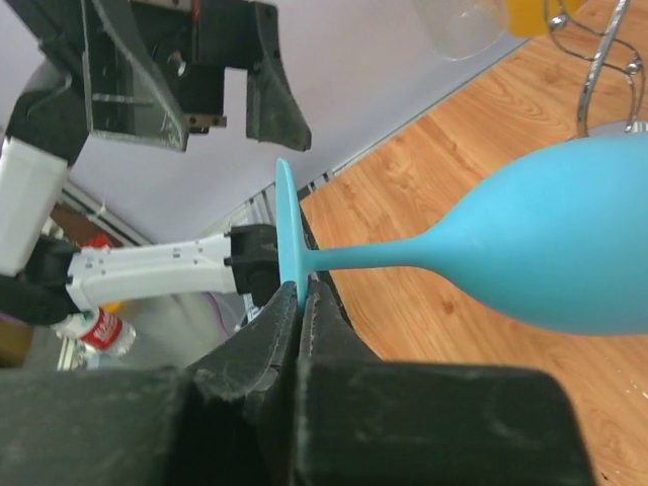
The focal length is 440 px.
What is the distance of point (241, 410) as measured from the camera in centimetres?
5.0

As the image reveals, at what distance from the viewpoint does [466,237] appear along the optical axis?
0.157m

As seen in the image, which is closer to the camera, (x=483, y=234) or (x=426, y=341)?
(x=483, y=234)

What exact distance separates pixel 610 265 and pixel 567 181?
31 millimetres

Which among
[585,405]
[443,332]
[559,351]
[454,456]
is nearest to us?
[454,456]

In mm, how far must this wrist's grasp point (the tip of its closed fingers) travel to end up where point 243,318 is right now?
551

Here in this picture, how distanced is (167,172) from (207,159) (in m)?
0.075

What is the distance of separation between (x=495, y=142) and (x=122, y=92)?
20.50 inches

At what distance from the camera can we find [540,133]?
0.592 meters

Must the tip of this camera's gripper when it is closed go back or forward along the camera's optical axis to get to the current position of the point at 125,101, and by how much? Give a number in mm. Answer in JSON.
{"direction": "forward", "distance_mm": 106}

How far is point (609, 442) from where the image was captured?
1.190ft

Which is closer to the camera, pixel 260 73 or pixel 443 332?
pixel 260 73

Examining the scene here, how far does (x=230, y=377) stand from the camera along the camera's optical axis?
0.235 ft

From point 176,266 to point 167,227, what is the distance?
0.378 m

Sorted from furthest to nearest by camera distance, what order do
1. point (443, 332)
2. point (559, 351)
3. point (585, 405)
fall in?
point (443, 332)
point (559, 351)
point (585, 405)

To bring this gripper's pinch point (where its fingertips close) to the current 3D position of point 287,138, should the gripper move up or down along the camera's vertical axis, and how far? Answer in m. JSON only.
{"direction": "up", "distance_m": 0.091}

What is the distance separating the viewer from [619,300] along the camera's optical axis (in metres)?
0.144

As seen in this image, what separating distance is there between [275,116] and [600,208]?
22.6cm

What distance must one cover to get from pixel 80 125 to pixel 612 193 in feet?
1.264

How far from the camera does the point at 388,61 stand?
75.4cm

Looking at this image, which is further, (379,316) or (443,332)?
(379,316)

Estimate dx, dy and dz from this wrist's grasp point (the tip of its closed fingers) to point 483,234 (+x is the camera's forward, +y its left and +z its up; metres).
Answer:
(0.005, -0.065, 0.020)

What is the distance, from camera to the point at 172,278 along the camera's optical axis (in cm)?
52.1

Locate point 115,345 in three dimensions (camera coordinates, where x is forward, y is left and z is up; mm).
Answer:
(772, 374, -184)

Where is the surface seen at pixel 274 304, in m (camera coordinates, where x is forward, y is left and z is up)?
(0.120, 0.014, -0.017)

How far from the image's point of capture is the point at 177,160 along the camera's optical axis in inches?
30.44

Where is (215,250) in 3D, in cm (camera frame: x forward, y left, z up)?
(53.1, 13.4, -0.9)
